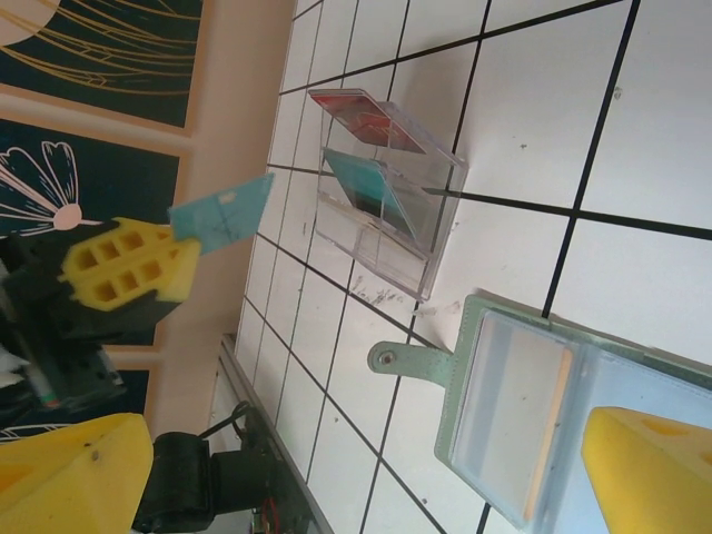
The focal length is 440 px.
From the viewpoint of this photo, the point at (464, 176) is 277 mm away.
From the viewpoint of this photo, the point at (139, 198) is 642 mm away.
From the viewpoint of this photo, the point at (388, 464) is 319 mm away.
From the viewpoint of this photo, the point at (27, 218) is 587 mm away.
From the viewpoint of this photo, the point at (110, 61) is 585 mm away.
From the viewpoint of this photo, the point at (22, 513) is 61 mm away.
